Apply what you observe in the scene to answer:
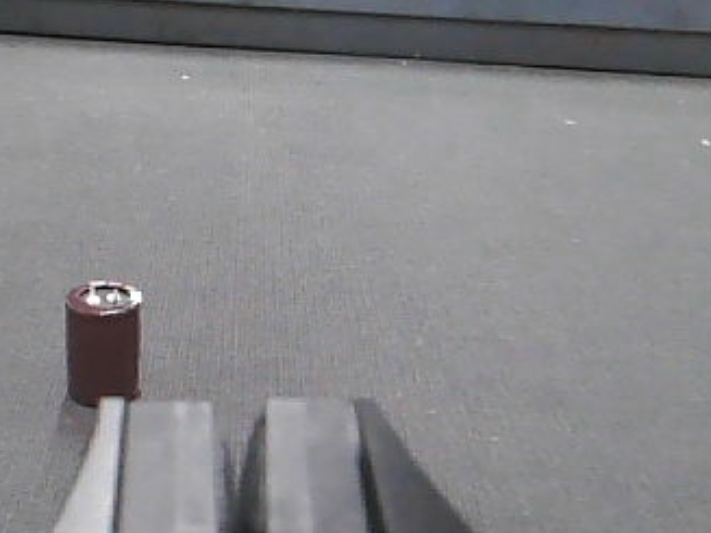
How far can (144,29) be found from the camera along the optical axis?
982mm

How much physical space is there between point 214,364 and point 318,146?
315 mm

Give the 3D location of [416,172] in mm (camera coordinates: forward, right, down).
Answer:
(728, 40, -63)

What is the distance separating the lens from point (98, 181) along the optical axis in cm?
65.5

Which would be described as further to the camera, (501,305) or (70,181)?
(70,181)

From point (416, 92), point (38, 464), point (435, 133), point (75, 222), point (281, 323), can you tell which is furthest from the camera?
point (416, 92)

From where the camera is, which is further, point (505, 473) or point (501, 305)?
point (501, 305)

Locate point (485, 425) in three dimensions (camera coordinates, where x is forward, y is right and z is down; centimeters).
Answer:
(45.4, 5.2, 6.4)

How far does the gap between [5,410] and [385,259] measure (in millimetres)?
239

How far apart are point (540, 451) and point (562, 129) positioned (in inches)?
17.87

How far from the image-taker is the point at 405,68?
975mm

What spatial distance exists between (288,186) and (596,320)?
221mm

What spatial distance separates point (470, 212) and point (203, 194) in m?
0.164

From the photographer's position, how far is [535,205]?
692mm

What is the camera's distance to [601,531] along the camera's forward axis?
0.400 meters

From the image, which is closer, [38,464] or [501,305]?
[38,464]

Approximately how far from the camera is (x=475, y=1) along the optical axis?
3.305 feet

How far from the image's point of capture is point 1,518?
1.203 feet

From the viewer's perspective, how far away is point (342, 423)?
111 mm

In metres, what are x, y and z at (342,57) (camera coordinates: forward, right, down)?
(0.997, -0.012, -0.194)

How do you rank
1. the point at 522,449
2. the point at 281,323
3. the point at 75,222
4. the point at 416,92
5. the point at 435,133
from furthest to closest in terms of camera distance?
the point at 416,92 > the point at 435,133 > the point at 75,222 > the point at 281,323 > the point at 522,449

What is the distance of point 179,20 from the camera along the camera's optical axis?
98.2cm

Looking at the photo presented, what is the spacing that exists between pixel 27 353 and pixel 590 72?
698 mm
